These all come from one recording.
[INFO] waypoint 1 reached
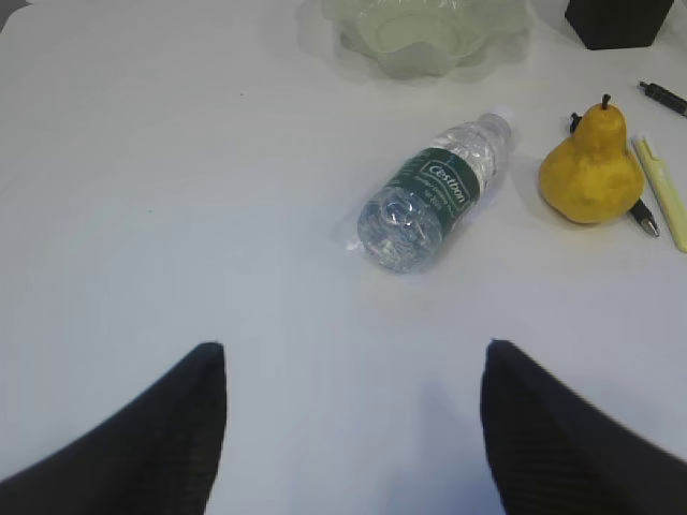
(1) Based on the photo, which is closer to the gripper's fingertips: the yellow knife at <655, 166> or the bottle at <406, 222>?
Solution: the bottle
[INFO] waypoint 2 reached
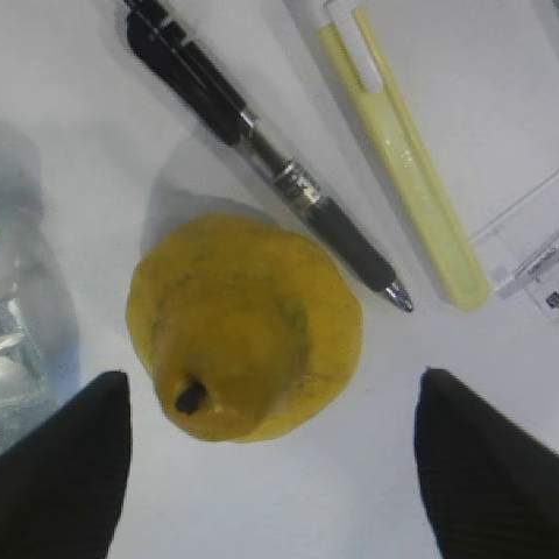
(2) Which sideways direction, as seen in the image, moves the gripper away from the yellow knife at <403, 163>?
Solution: left
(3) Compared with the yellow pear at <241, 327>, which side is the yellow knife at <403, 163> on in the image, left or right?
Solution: right
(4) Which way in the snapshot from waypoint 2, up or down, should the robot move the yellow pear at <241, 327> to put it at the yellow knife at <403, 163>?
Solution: up
